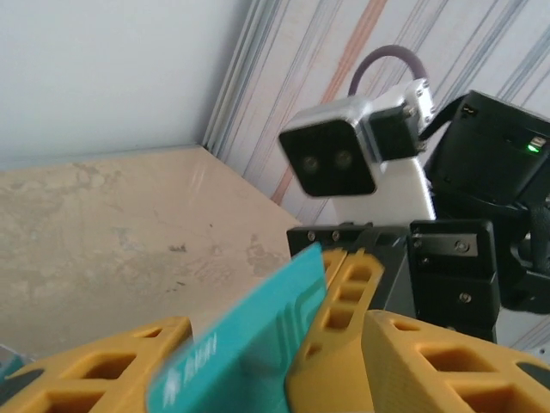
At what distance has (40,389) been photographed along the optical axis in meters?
0.06

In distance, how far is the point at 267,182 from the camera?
897 millimetres

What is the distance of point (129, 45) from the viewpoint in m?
0.67

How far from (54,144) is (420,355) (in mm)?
782

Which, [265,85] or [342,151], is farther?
[265,85]

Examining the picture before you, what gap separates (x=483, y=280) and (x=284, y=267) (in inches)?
3.72

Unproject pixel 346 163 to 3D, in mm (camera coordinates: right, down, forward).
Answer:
(35, -19, 154)

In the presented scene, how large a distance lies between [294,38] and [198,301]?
2.045 ft

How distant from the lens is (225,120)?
3.008 feet

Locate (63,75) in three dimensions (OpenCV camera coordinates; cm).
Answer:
(-38.1, -23.5, 60.5)

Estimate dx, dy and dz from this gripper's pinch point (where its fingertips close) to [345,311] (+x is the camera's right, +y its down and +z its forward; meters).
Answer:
(0.027, 0.006, 0.031)

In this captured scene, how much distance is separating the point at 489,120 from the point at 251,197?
624mm

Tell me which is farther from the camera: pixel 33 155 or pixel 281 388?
pixel 33 155

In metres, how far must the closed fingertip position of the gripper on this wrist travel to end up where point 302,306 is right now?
0.03

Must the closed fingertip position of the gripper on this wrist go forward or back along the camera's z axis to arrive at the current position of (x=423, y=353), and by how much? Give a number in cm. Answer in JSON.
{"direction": "back", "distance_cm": 2.4}

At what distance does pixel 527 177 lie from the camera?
7.52 inches

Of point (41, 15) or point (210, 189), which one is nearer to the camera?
point (41, 15)

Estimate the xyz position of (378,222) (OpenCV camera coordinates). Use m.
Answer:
(0.058, 0.010, 0.183)

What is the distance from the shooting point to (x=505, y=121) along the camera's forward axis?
18.3cm

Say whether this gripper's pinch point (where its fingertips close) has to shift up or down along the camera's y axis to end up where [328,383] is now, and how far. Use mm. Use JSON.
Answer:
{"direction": "down", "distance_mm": 24}

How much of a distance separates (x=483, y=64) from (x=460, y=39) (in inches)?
2.46

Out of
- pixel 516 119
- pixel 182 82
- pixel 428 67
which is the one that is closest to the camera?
pixel 516 119

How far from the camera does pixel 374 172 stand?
15.3 centimetres

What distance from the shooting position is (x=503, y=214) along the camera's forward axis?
8.04 inches

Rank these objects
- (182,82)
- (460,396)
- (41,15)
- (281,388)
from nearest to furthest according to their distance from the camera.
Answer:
(460,396)
(281,388)
(41,15)
(182,82)

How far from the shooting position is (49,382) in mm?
60

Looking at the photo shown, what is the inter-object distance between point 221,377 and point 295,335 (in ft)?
0.13
